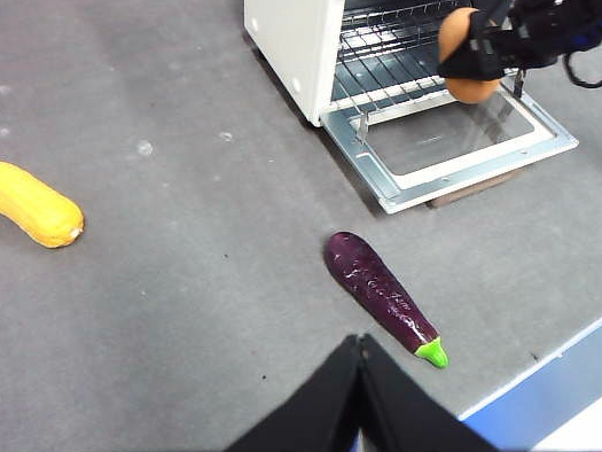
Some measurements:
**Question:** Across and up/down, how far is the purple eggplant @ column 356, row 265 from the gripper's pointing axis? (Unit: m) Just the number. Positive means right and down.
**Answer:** (-0.003, 0.124)

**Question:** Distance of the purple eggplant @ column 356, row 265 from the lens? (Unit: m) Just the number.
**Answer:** 0.507

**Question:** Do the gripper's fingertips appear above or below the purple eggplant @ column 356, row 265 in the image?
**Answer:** below

